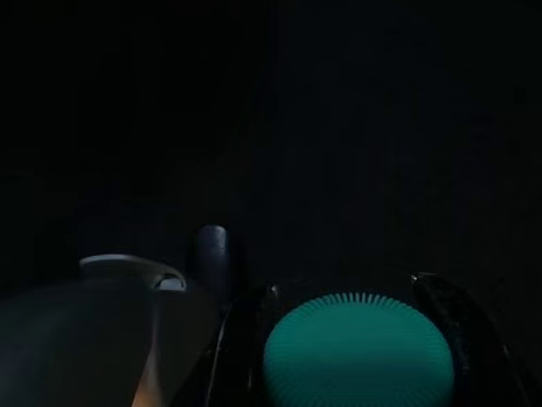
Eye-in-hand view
camera proximity point (478, 82) vs point (361, 400) ... point (361, 400)
measured depth of point (300, 183) ... 61.5 centimeters
measured depth of point (364, 56) ... 61.0 centimeters
point (206, 177) distance from lens ... 62.1 centimeters
